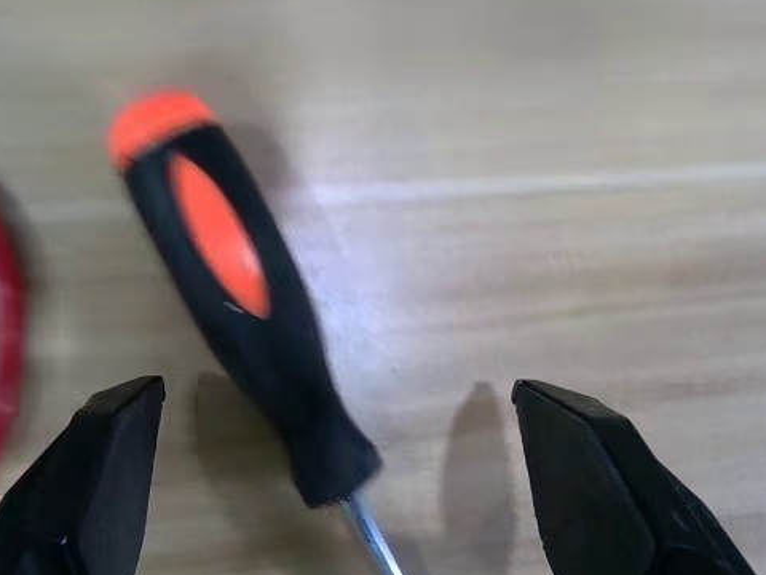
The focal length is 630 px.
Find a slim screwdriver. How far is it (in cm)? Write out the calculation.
Pixel: (251, 326)
Endpoints: (230, 376), (319, 330)
Apparent span = √((319 - 230)² + (376 - 330)²) = 100 px
Actual span ≈ 1.9 cm
Distance = focal length · actual span / apparent span = 630 · 1.9 / 100 = 12.0 cm
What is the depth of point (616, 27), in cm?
13.7
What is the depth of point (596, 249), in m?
0.137
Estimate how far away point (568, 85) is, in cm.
13.6
